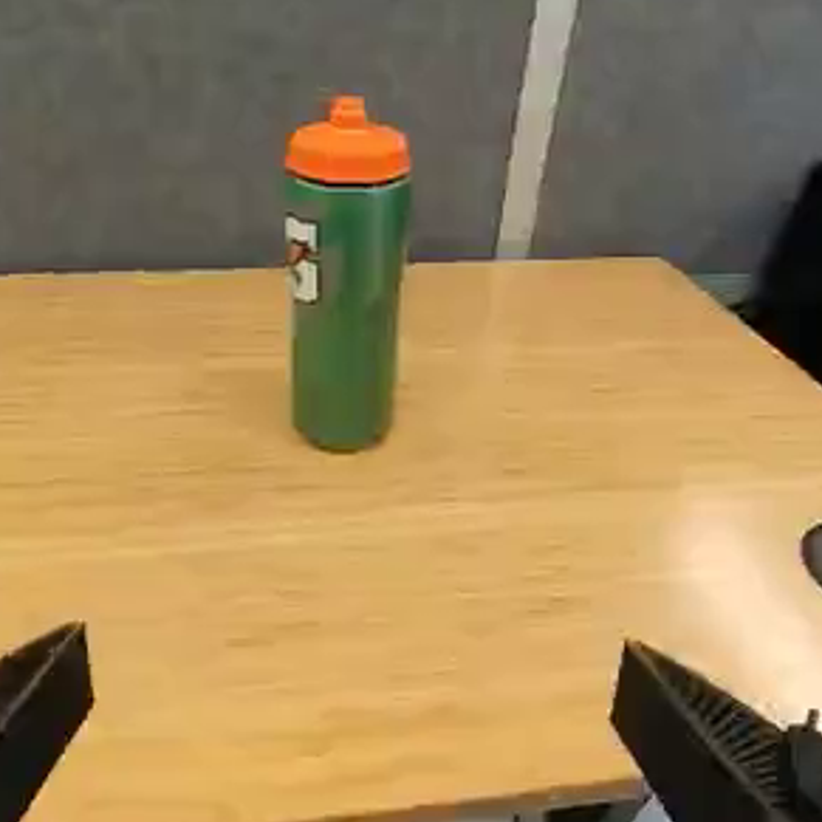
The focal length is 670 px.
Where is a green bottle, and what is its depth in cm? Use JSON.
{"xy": [348, 331], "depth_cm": 42.1}
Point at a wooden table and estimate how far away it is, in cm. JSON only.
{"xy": [46, 529], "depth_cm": 41.3}
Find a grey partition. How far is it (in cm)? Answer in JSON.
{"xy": [125, 24], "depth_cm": 60.1}
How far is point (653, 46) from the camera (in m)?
0.68
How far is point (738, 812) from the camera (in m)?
0.12
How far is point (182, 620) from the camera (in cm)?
36.5
